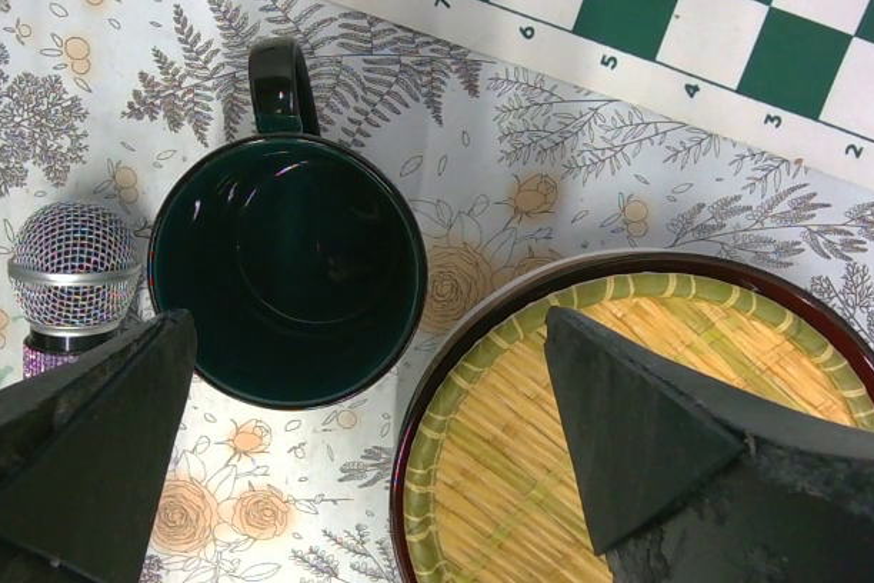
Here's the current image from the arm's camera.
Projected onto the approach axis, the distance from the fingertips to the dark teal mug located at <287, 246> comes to 9.4 cm.
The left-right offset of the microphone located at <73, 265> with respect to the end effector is 11.4 cm to the left.
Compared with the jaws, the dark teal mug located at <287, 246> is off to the left.
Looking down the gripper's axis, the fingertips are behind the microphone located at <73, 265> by 6.5 cm.
